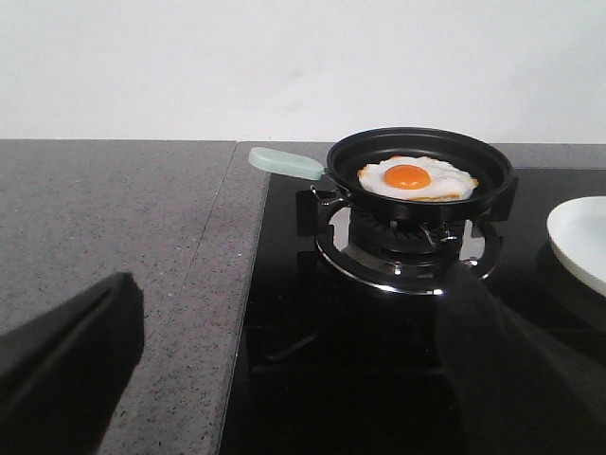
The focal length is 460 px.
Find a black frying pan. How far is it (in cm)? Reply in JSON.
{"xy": [373, 146], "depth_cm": 50.0}
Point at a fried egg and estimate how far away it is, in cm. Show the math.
Pixel: (428, 179)
Opposite edges: (358, 176), (476, 180)
Size in pixels = sqrt((476 - 358)^2 + (180 - 176)^2) = 118 px
Real size ≈ 10.8 cm
Distance = focal length * real size / size in pixels = 460 * 10.8 / 118 = 42.1 cm
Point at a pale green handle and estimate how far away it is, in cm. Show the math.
Pixel: (270, 160)
Opposite edges: (249, 156), (323, 172)
Size in pixels = sqrt((323 - 249)^2 + (172 - 156)^2) = 76 px
Real size ≈ 6.3 cm
Distance = focal length * real size / size in pixels = 460 * 6.3 / 76 = 38.1 cm
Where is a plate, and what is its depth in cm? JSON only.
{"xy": [578, 222], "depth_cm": 47.2}
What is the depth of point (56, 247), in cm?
46.1
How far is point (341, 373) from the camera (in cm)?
32.5
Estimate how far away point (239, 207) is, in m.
0.535
